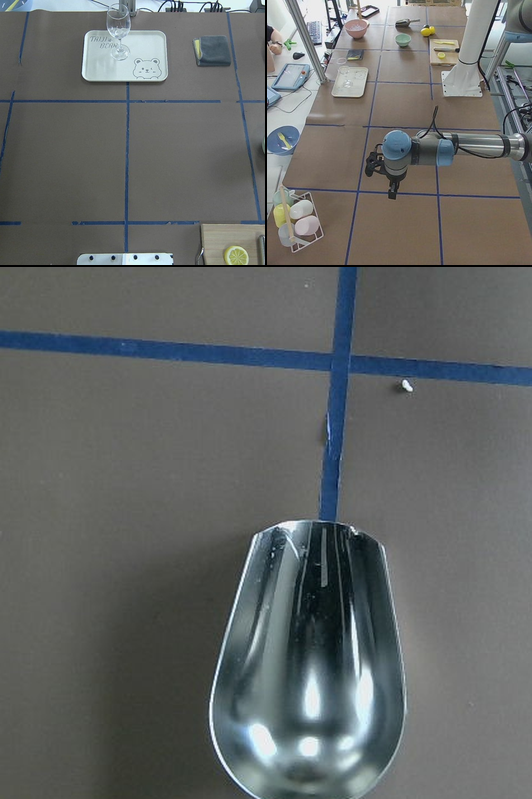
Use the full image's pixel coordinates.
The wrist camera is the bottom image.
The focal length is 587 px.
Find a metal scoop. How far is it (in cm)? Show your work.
Pixel: (309, 673)
Endpoints: (212, 698), (404, 698)
Apparent span = 404 - 212 = 192 px
Physical span ≈ 9.8 cm
Distance = focal length × physical span / apparent span = 587 × 9.8 / 192 = 30.0 cm
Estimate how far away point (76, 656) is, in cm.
33.4
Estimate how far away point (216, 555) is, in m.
0.332
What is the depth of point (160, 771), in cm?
33.4
